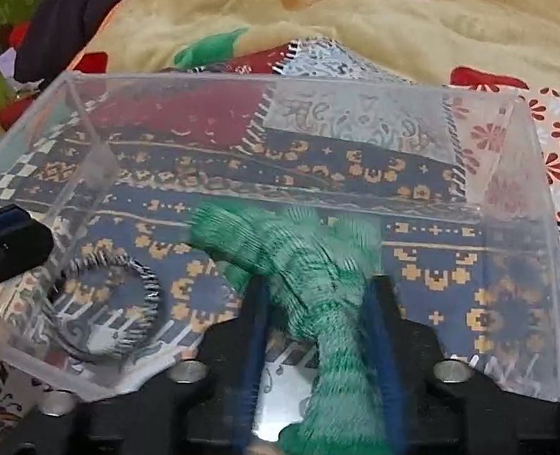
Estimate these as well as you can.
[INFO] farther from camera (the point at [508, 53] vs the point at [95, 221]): The point at [508, 53].
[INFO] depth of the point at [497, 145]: 7 inches.
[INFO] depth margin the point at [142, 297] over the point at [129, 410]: 5 inches.
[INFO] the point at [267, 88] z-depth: 8 inches.
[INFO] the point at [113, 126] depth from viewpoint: 10 inches.
